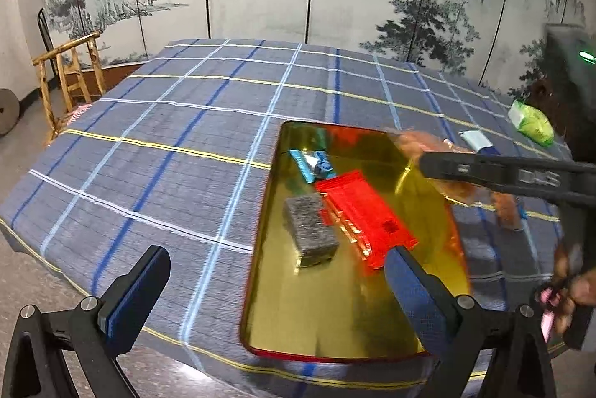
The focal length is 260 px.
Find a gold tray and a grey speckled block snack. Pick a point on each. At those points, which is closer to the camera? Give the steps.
Gold tray: pixel (322, 320), depth ≈ 18.5 cm
Grey speckled block snack: pixel (311, 230), depth ≈ 21.6 cm
Comparison: 18.5 < 21.6
Answer: gold tray
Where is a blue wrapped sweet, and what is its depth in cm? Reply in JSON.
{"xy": [313, 163], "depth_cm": 28.0}
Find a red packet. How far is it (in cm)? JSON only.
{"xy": [364, 219], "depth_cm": 23.8}
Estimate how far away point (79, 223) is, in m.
0.23
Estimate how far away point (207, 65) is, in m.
0.54
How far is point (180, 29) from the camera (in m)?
1.17
